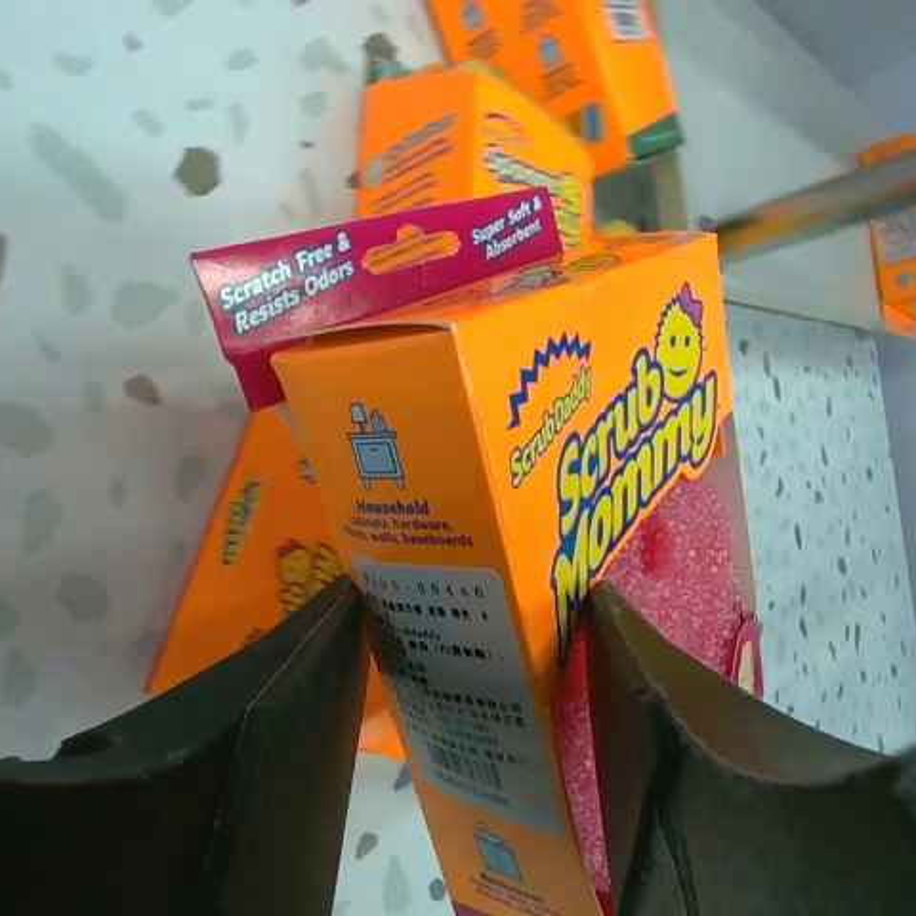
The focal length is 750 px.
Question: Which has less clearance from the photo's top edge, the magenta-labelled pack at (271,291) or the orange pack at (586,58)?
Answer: the orange pack

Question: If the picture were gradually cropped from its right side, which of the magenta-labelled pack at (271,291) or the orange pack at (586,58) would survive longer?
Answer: the magenta-labelled pack

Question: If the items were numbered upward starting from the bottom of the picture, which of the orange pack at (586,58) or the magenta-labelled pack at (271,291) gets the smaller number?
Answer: the magenta-labelled pack

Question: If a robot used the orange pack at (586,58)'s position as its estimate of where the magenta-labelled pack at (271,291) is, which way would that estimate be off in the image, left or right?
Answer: right

